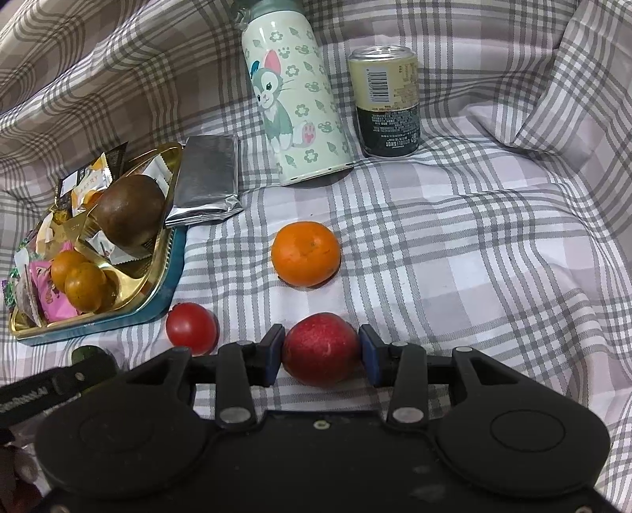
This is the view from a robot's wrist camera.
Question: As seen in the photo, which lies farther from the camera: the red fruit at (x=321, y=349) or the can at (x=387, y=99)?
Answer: the can

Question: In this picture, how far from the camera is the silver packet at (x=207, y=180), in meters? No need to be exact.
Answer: roughly 0.24 m

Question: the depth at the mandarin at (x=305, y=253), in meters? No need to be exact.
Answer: roughly 0.17 m

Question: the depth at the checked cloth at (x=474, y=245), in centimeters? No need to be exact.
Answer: roughly 18 cm

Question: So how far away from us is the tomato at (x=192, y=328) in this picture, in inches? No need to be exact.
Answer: roughly 7 in

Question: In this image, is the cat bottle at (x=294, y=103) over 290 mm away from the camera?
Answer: nope

